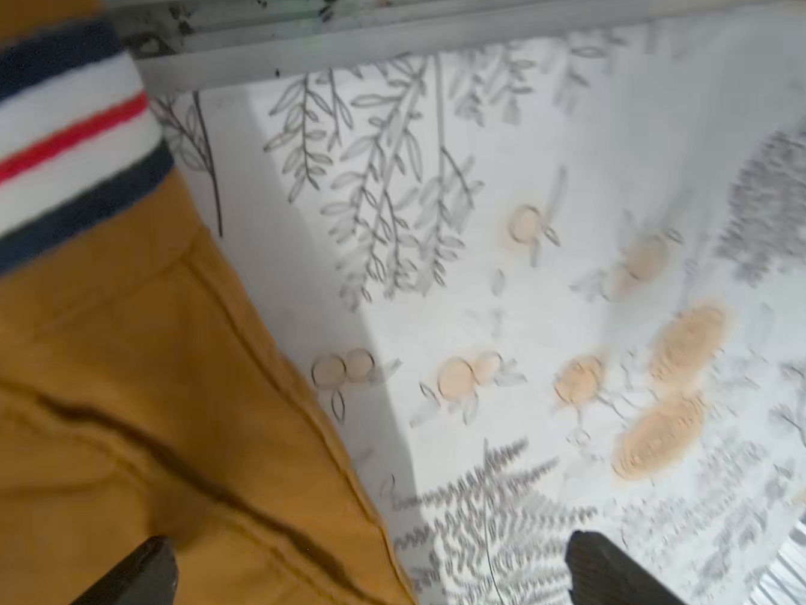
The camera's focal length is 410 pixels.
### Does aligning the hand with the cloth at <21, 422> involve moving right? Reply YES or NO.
NO.

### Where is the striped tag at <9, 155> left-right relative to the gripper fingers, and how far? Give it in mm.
50mm left.

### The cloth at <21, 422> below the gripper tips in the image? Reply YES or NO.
NO.

